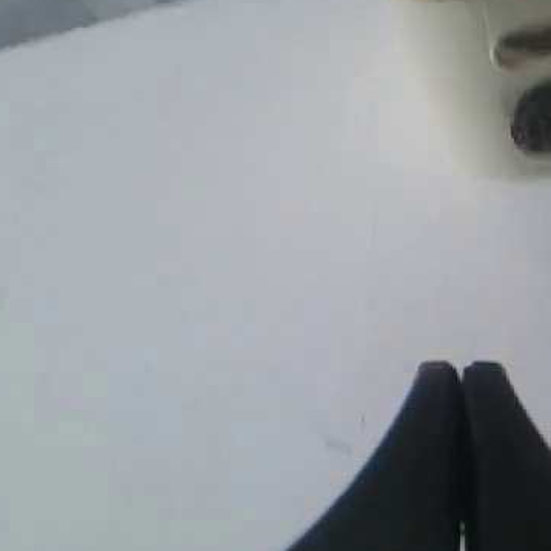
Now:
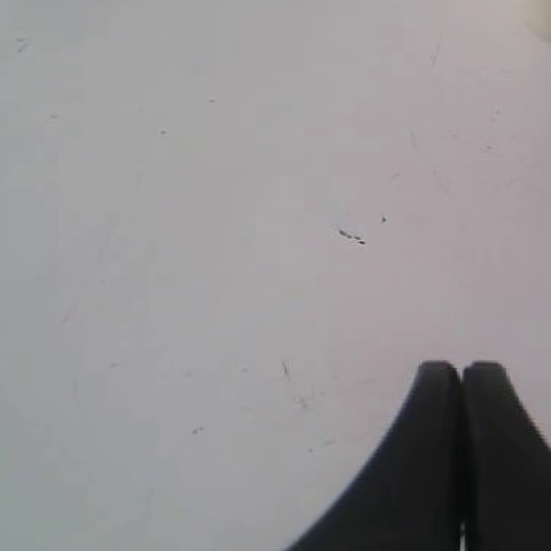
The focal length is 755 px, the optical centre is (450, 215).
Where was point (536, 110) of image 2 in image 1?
[480, 269]
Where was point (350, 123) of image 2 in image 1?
[314, 329]
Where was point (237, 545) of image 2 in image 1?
out of view
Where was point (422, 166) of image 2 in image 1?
[388, 368]
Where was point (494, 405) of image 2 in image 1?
on the gripper
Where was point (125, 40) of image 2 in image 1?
[92, 275]
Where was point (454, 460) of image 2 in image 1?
on the gripper
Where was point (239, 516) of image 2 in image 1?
out of view
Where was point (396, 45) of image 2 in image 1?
[339, 216]
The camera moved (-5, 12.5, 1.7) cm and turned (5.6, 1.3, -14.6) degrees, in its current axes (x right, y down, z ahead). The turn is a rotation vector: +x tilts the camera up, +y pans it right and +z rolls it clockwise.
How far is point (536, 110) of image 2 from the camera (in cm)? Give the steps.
In image 1: (480, 269)
Lens distortion: small
Corrected for the turn = (480, 269) rotated by (-5.6, -1.3, 14.6) degrees = (439, 347)
Shift in y = 347 − 110 = 237 px
Pixels from centre = 347 − 215 = 132 px
Depth = (focal length × move down − pixels from centre × move ahead) / shift = (755 × 12.5 − 132 × 1.7) / 237 = (9437.5 − 224.4) / 237 = 9213.1 / 237 = 38.9 cm
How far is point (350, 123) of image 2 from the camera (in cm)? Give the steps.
In image 1: (314, 329)
Lens distortion: small
Corrected for the turn = (314, 329) rotated by (-5.6, -1.3, 14.6) degrees = (259, 364)
Shift in y = 364 − 123 = 241 px
Pixels from centre = 364 − 215 = 149 px
Depth = (focal length × move down − pixels from centre × move ahead) / shift = (755 × 12.5 − 149 × 1.7) / 241 = (9437.5 − 253.3) / 241 = 9184.2 / 241 = 38.1 cm
